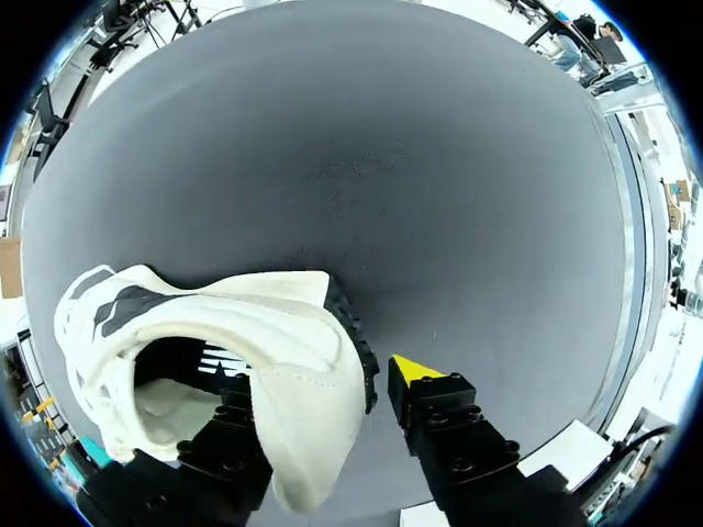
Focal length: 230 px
measured depth of the spot at (442, 144)	15 cm
the spot at (404, 160) z-depth	15 cm
the spot at (210, 94) depth	13 cm
camera depth of the spot at (309, 137)	14 cm
Distance (the spot at (404, 160), the spot at (309, 137))	7 cm
